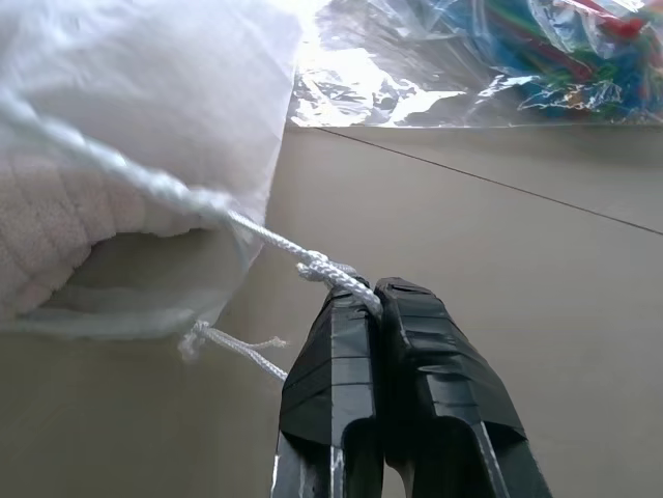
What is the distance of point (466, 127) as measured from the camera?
247 mm

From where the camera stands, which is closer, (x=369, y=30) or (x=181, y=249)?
(x=181, y=249)

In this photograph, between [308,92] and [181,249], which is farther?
[308,92]

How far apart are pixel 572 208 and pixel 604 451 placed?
120 mm

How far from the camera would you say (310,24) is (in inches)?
11.37

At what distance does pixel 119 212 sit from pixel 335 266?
0.08 metres

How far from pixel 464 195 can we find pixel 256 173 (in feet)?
0.38

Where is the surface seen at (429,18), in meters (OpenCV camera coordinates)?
(0.068, -0.152, 0.268)

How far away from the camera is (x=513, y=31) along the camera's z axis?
0.786 feet

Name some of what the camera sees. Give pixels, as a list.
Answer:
- cord [156, 187]

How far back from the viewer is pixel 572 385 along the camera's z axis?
163 mm

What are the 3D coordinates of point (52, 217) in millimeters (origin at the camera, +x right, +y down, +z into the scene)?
(-89, -10, 131)

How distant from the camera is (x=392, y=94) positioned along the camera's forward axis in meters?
0.26

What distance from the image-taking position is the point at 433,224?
0.683 ft

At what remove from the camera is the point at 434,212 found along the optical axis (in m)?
0.21

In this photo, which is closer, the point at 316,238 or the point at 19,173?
the point at 19,173

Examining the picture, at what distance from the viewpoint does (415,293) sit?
0.08 m

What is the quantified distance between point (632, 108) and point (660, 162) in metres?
0.04
